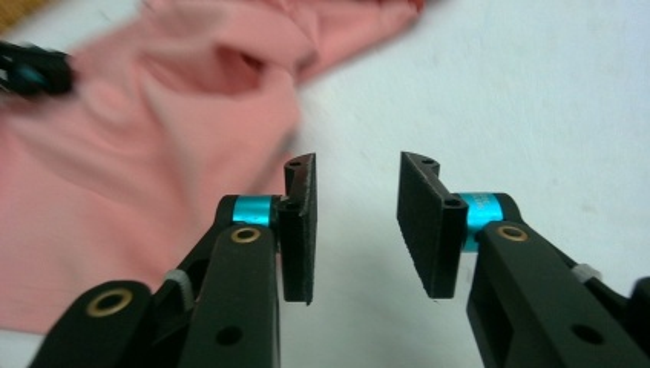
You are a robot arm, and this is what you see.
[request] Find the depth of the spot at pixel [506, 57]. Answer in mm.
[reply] about 181 mm
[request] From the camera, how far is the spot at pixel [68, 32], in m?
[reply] about 0.324 m
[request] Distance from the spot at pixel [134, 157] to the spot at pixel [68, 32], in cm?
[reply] about 23.7 cm
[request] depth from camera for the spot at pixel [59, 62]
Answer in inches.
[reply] about 9.3 in
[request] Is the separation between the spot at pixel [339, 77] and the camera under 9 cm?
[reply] no
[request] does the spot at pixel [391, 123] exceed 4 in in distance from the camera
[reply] yes
